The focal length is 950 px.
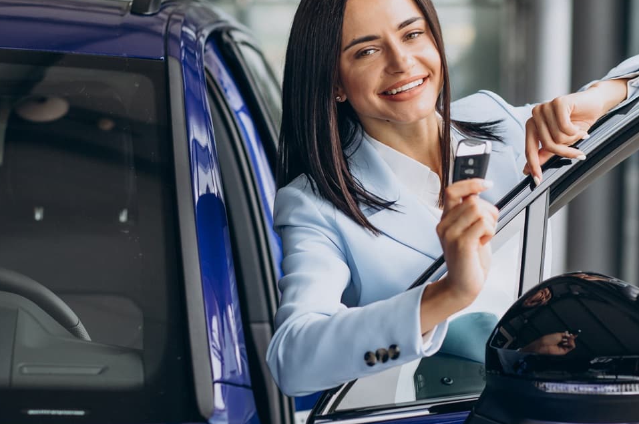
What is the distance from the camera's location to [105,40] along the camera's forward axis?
1.60 m

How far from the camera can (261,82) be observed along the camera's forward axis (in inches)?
99.0

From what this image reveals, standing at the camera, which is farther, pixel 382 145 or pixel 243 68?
pixel 243 68

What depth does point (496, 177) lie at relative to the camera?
59.3 inches

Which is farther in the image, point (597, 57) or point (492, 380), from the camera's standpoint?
point (597, 57)

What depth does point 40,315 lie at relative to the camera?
1.41 metres

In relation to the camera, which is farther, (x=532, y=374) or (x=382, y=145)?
(x=382, y=145)

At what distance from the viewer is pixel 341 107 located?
1.50 metres

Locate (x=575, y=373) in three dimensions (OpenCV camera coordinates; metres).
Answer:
(0.27, 0.17, 1.02)

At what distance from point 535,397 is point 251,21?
9.01 meters

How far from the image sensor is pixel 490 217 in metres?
1.07

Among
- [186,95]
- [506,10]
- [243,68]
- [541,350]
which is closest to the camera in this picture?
[541,350]

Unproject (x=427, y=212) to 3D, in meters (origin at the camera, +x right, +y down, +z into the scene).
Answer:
(0.16, 0.00, 1.43)

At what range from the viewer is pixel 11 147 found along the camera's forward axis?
1723 mm

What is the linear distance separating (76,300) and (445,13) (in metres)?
8.77

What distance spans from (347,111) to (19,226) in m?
0.59

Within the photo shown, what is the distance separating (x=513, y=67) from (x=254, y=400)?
29.8 ft

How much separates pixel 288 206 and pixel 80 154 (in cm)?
41

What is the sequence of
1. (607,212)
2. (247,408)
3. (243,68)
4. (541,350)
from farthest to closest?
(607,212) > (243,68) > (247,408) > (541,350)

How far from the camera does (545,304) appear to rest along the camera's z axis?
3.46 ft

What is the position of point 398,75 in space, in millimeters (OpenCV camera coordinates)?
(113, -195, 1359)

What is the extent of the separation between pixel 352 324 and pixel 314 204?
0.27 meters

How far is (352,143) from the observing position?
149 centimetres
